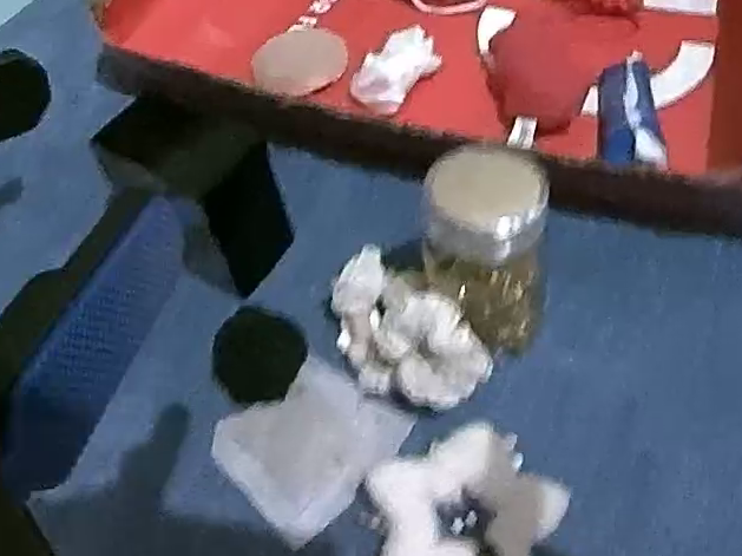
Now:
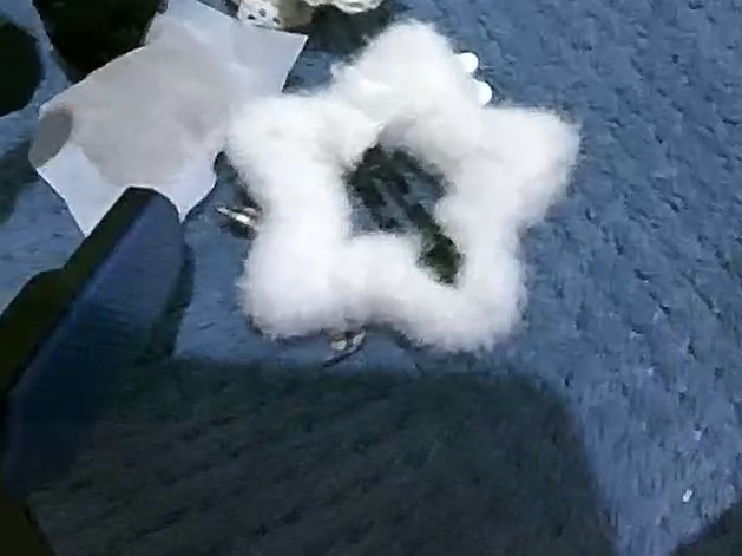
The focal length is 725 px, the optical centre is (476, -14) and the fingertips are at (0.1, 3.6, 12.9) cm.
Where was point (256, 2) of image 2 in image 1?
[372, 376]
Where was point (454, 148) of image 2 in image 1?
[498, 498]
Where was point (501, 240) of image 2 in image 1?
[521, 551]
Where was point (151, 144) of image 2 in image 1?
[308, 466]
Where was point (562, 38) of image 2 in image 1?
[565, 426]
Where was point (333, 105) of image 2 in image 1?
[430, 469]
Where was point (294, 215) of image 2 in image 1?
[408, 530]
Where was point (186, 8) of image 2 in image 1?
[320, 369]
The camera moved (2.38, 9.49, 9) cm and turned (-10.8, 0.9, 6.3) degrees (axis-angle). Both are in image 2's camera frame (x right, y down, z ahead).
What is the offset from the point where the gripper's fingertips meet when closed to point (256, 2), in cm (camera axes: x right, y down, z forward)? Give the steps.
Match in image 1: (372, 376)
Lens distortion: too large to triangulate
Estimated depth ≈ 16.5 cm
Right of the camera ≈ -5.2 cm
Down from the camera ≈ 0.4 cm
Offset = (right, down, depth) - fingertips = (-5.2, 0.4, 16.5) - (0.1, 3.6, 12.9) = (-5.3, -3.2, 3.6) cm
If I closed now, would that point be between the fingertips? no
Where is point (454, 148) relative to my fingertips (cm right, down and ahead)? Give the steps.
Match in image 1: (498, 498)
Lens distortion: too large to triangulate
Estimated depth ≈ 12.3 cm
Right of the camera = (x - centre x) * depth / focal length = (454 - 476) * 12.3 / 725 = -0.4 cm
Down from the camera = (y - centre y) * depth / focal length = (148 - (-14)) * 12.3 / 725 = 2.7 cm
Offset = (right, down, depth) - fingertips = (-0.4, 2.7, 12.3) - (0.1, 3.6, 12.9) = (-0.5, -0.9, -0.6) cm
If I closed now, would that point be between the fingertips? yes
